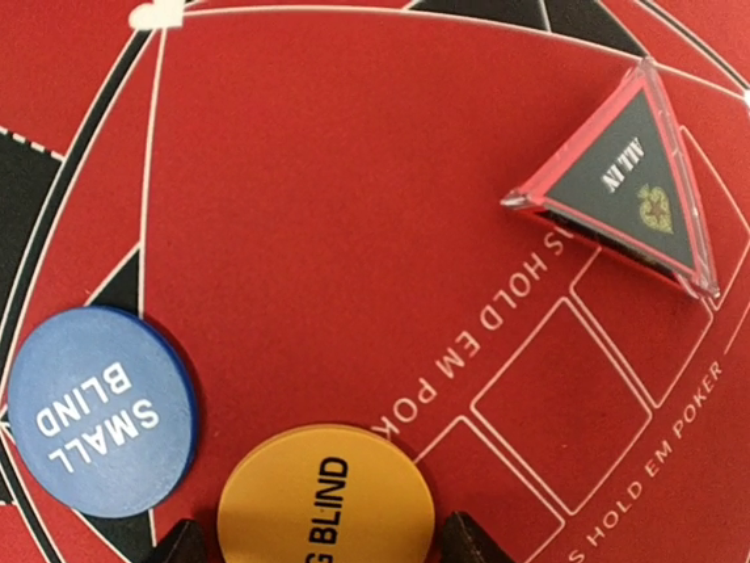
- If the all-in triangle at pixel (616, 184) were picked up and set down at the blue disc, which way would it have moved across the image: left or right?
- left
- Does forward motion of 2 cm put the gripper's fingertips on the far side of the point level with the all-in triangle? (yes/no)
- no
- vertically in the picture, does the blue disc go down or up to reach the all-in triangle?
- up
